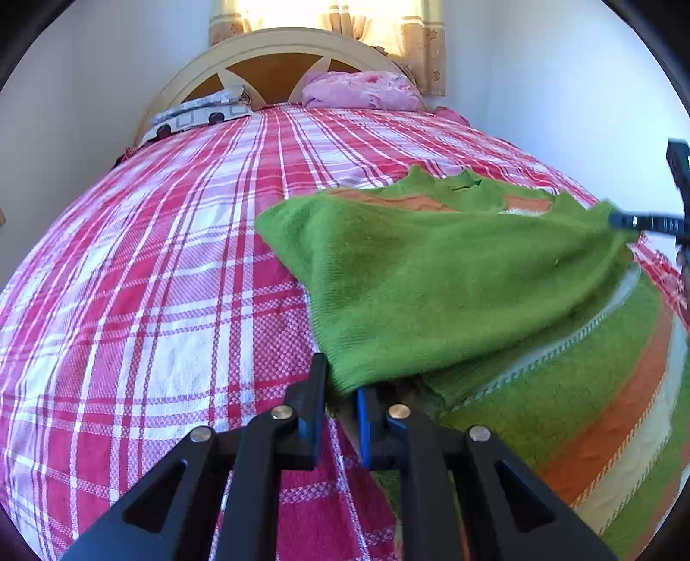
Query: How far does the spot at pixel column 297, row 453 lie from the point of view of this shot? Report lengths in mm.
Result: 63
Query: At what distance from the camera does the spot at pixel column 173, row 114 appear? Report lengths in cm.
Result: 82.8
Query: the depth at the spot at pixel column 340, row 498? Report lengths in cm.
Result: 8.1
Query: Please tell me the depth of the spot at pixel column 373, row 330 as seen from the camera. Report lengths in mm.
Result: 111
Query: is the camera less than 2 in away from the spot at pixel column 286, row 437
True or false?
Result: False.
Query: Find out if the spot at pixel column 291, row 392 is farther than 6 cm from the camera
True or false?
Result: True.
